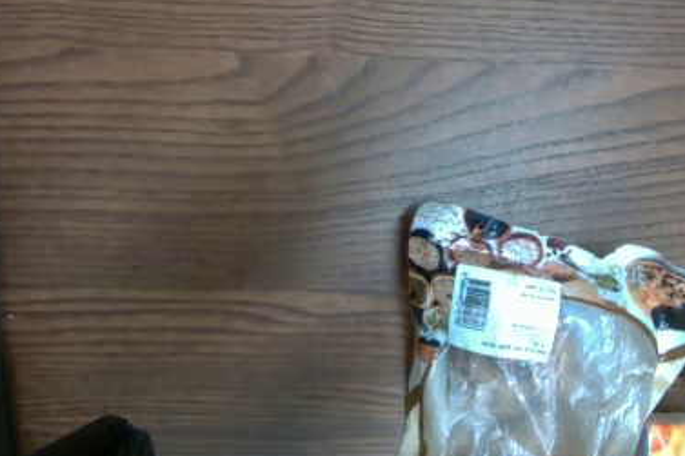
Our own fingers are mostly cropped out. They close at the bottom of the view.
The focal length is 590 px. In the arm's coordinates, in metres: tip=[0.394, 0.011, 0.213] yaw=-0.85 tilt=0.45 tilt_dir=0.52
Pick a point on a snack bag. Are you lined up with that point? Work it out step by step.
Snack bag: at (551, 324)
Spot straight below the gripper: (384, 302)
Gap right in the picture ~ 0.075 m
Gap up in the picture ~ -0.004 m
Picture right, in the arm's axes = (cos(yaw), sin(yaw)) = (cos(-0.85), sin(-0.85)) = (0.660, -0.751)
Picture up, in the arm's axes = (-sin(yaw), cos(yaw)) = (0.751, 0.660)
Move = gap right * picture right + gap up * picture up = 0.075 * (0.660, -0.751) + (-0.004) * (0.751, 0.660) = (0.046, -0.059) m
Goal = tip + move = (0.394, 0.011) + (0.046, -0.059) = (0.440, -0.048) m
Length of the move = sqrt(0.046**2 + (-0.059)**2) = 0.075 m
Lined up (within 0.02 m)? 0.075 >= 0.02, so no
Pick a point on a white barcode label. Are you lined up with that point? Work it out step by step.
White barcode label: at (506, 304)
Spot straight below the gripper: (384, 302)
Gap right in the picture ~ 0.054 m
Gap up in the picture ~ 0.004 m
Picture right, in the arm's axes = (cos(yaw), sin(yaw)) = (cos(-0.85), sin(-0.85)) = (0.660, -0.751)
Picture up, in the arm's axes = (-sin(yaw), cos(yaw)) = (0.751, 0.660)
Move = gap right * picture right + gap up * picture up = 0.054 * (0.660, -0.751) + 0.004 * (0.751, 0.660) = (0.039, -0.038) m
Goal = tip + move = (0.394, 0.011) + (0.039, -0.038) = (0.433, -0.027) m
Length of the move = sqrt(0.039**2 + (-0.038)**2) = 0.054 m
Lined up (within 0.02 m)? 0.054 >= 0.02, so no
